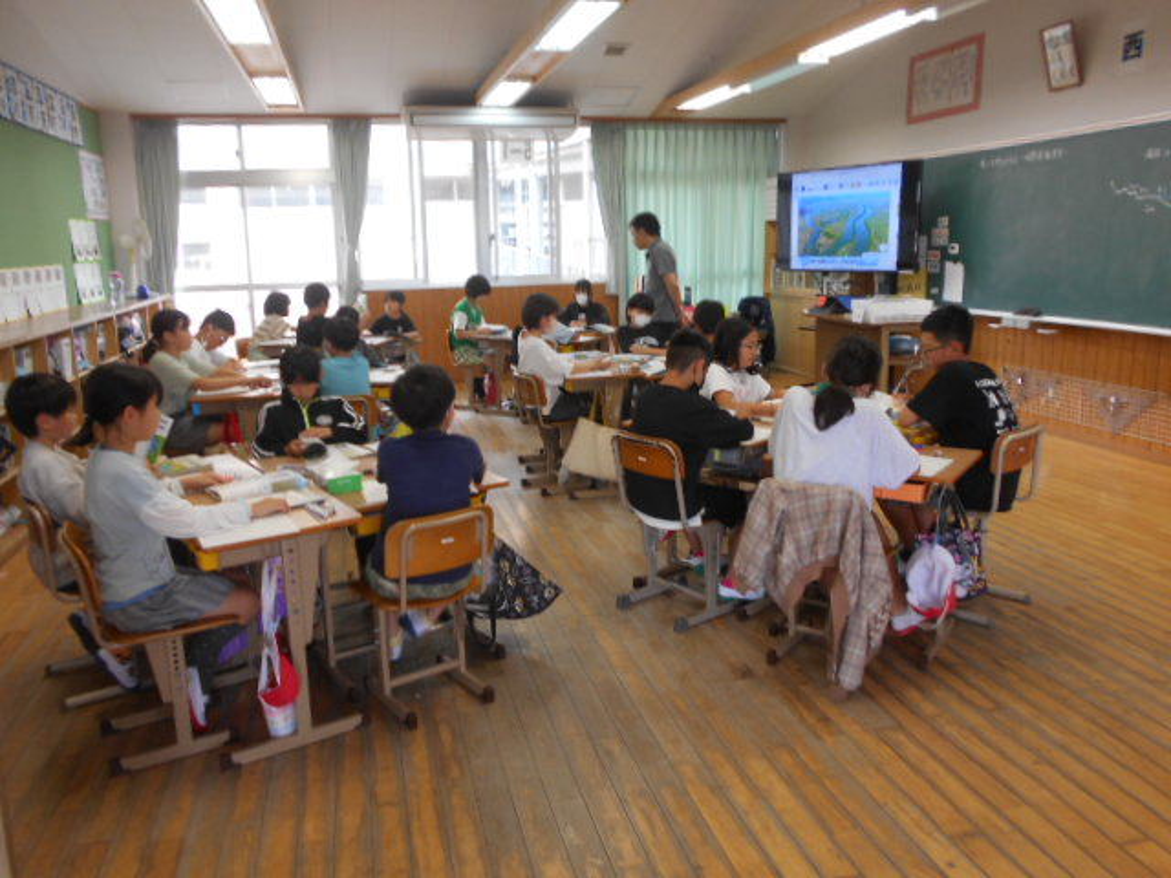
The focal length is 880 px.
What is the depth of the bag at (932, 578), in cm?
293.0
